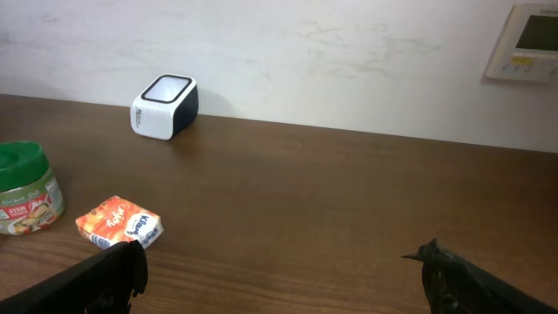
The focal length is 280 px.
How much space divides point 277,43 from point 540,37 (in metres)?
0.458

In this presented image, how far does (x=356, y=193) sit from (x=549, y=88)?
1.482ft

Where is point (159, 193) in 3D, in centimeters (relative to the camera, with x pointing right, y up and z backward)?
(-16.2, -5.1, -38.9)

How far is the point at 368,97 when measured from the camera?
22.83 inches

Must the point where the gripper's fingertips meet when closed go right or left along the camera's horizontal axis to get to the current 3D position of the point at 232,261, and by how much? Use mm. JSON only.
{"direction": "left", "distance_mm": 46}

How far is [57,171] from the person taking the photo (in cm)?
41.5

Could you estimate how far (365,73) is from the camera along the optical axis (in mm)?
558

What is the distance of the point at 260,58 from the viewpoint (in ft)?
1.861

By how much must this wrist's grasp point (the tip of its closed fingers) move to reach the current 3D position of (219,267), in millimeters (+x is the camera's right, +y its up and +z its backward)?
(-59, -79, -195)

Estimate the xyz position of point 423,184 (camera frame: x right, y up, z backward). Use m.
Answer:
(0.237, -0.046, -0.454)

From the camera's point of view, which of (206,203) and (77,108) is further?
(77,108)

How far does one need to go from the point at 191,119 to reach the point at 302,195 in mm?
304

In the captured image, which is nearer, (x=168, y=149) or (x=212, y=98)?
(x=168, y=149)

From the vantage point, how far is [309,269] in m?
0.296

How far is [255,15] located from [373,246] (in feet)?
1.471

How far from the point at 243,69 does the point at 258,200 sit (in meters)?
0.309

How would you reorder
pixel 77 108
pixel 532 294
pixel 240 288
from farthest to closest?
pixel 77 108, pixel 532 294, pixel 240 288

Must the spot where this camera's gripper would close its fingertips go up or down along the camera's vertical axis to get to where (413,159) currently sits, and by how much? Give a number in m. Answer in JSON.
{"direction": "up", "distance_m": 0.029}

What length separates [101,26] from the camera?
0.571 meters

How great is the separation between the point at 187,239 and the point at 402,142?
467 millimetres

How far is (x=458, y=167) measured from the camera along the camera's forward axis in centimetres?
51.2

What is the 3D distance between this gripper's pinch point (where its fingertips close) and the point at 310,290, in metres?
0.206

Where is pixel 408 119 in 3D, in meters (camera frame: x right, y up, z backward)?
(0.277, 0.078, -0.593)

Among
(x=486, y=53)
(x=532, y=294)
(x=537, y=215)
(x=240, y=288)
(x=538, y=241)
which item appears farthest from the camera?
(x=486, y=53)

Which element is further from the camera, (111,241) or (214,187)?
(214,187)

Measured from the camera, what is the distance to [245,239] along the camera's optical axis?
326 millimetres

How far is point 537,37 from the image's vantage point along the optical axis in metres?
0.485
